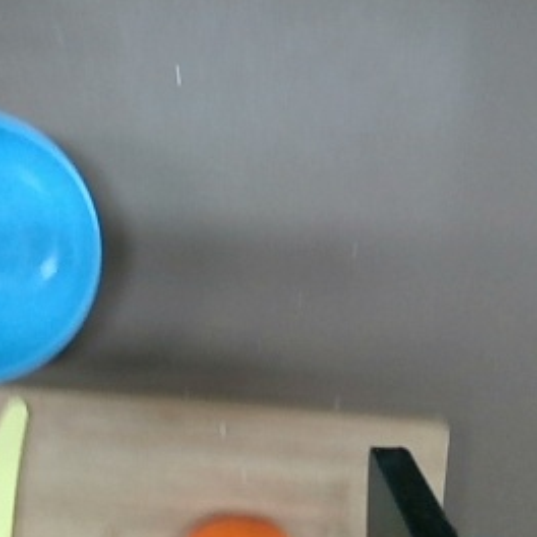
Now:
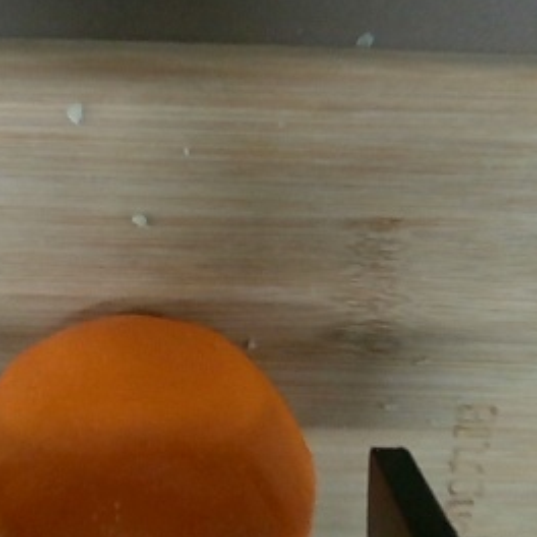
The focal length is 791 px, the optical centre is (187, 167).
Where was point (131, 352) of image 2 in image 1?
[243, 531]
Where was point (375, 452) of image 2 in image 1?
on the gripper
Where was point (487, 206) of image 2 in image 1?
hidden
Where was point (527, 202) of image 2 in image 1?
hidden
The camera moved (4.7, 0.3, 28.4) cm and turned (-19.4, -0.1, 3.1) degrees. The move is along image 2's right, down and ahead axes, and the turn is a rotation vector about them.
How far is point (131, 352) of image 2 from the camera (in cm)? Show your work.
In image 1: (243, 531)
Lens distortion: small
Without the rotation = (243, 531) rotated by (19.4, 0.1, -3.1) degrees = (250, 237)
Shift in x = 250 - 131 = 119 px
Pixels from centre = 250 - 187 = 63 px
Depth = (focal length * move right - pixels from centre * move ahead) / shift = (791 * 4.7 - 63 * 28.4) / 119 = (3717.7 - 1789.2) / 119 = 1928.5 / 119 = 16.2 cm
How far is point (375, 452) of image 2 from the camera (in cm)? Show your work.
In image 1: it moves with the camera, so can't triangulate
Depth: about 14.6 cm
